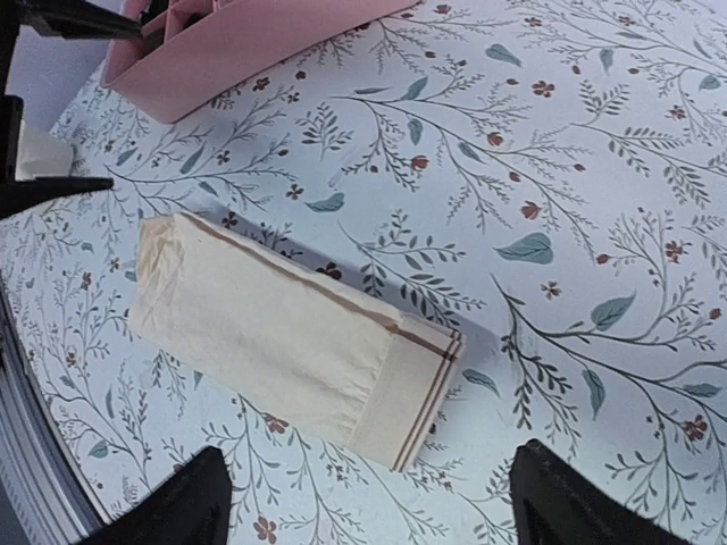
Q: up/down in my cam frame to face the pink tray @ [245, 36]
[A] up [B] down
A: A
